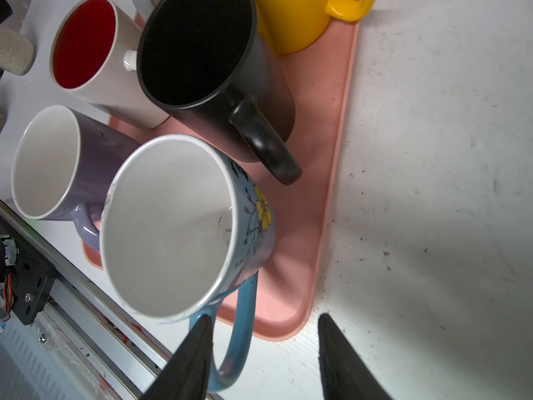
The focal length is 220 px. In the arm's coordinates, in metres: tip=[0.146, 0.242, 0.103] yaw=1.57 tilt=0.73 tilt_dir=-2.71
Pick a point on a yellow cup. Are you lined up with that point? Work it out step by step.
Yellow cup: at (295, 21)
Spot straight below the gripper: (303, 285)
Error right in the picture ≈ 0.009 m, ignoring height (the point only appears left of the landing spot because of the viewpoint)
Error up in the picture ≈ 0.188 m
Picture right, in the arm's axes = (cos(yaw), sin(yaw)) = (cos(1.57), sin(1.57)) = (0.001, 1.000)
Picture up, in the arm's axes = (-sin(yaw), cos(yaw)) = (-1.000, 0.001)
Move = error right × picture right + error up × picture up = 0.009 × (0.001, 1.000) + 0.188 × (-1.000, 0.001) = (-0.188, 0.009) m
Target = tip + move = (0.146, 0.242) + (-0.188, 0.009) = (-0.042, 0.251) m
Length of the move = √((-0.188)² + 0.009²) = 0.188 m
Lined up (within 0.02 m)? 0.188 ≥ 0.02, so no
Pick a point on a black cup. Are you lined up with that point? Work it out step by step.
Black cup: at (247, 111)
Spot straight below the gripper: (303, 285)
Error right in the picture ≈ -0.012 m
Error up in the picture ≈ 0.099 m
Picture right, in the arm's axes = (cos(yaw), sin(yaw)) = (cos(1.57), sin(1.57)) = (0.001, 1.000)
Picture up, in the arm's axes = (-sin(yaw), cos(yaw)) = (-1.000, 0.001)
Move = error right × picture right + error up × picture up = -0.012 × (0.001, 1.000) + 0.099 × (-1.000, 0.001) = (-0.099, -0.012) m
Target = tip + move = (0.146, 0.242) + (-0.099, -0.012) = (0.047, 0.230) m
Length of the move = √((-0.099)² + (-0.012)²) = 0.100 m
Lined up (within 0.02 m)? 0.100 ≥ 0.02, so no
